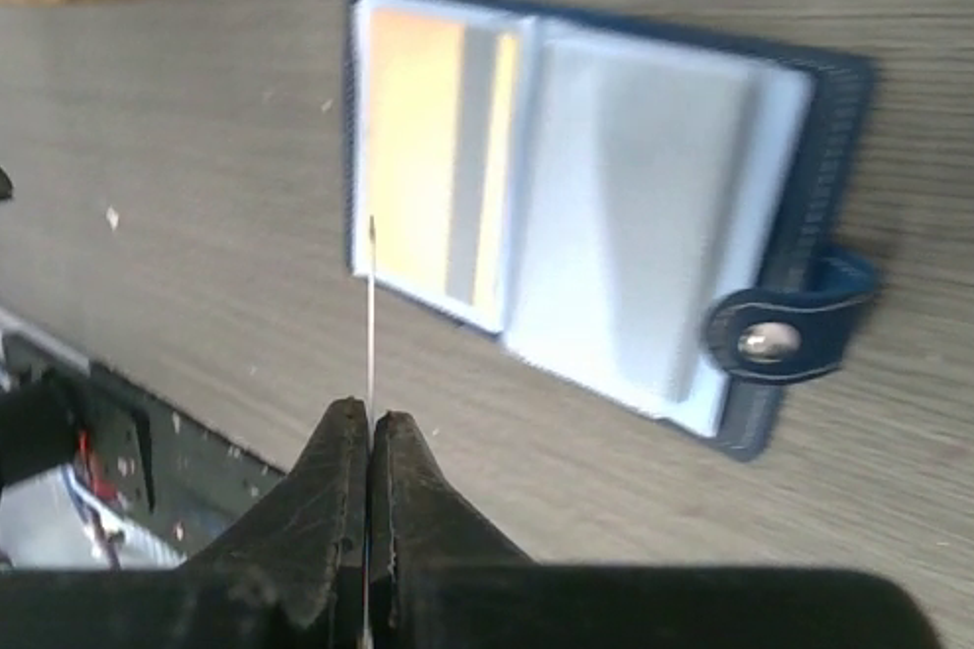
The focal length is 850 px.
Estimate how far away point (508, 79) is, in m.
0.233
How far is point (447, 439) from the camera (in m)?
0.313
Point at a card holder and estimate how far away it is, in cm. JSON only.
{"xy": [595, 227], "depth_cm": 22.7}
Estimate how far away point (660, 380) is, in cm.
22.7
